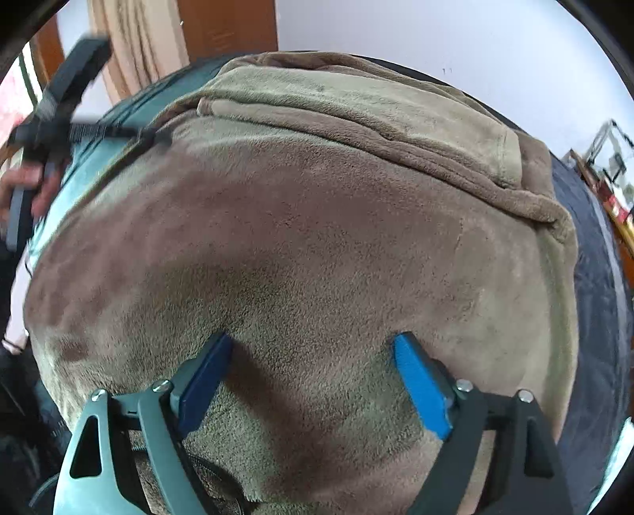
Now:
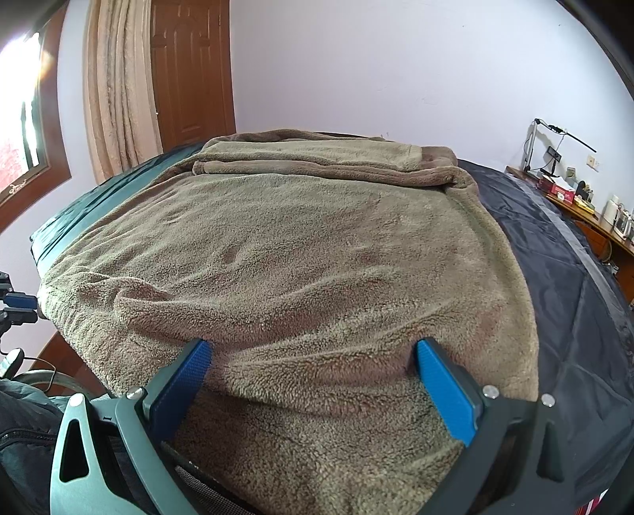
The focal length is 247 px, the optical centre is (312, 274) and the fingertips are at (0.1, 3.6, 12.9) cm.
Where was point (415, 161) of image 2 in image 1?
[515, 172]
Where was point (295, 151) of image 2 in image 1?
[344, 97]
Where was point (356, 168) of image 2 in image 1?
[434, 157]
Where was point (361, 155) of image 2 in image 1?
[441, 126]
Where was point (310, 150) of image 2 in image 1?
[366, 100]
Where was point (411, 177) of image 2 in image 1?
[506, 198]
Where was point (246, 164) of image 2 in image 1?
[268, 112]
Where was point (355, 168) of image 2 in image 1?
[433, 157]
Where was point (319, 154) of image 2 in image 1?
[380, 112]
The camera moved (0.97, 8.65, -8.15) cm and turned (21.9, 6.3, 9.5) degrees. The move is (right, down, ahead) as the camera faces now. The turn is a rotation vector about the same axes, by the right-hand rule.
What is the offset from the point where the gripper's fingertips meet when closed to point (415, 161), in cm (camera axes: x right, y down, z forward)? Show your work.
Match in image 1: (515, 172)
Lens distortion: too large to triangulate
Estimated depth ≈ 26.9 cm
Right of the camera ≈ 13.1 cm
Down from the camera ≈ -14.2 cm
Offset = (right, down, depth) - fingertips = (13.1, -14.2, 26.9) - (0.1, 3.6, 12.9) = (13.0, -17.8, 14.0) cm
Would closing now pinch that exact spot? no
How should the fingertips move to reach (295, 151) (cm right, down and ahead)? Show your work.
Match in image 1: (344, 97)
Lens distortion: too large to triangulate
Estimated depth ≈ 29.0 cm
Right of the camera ≈ -2.1 cm
Down from the camera ≈ -15.9 cm
Offset = (right, down, depth) - fingertips = (-2.1, -15.9, 29.0) - (0.1, 3.6, 12.9) = (-2.2, -19.5, 16.1) cm
Would closing now pinch that exact spot? no
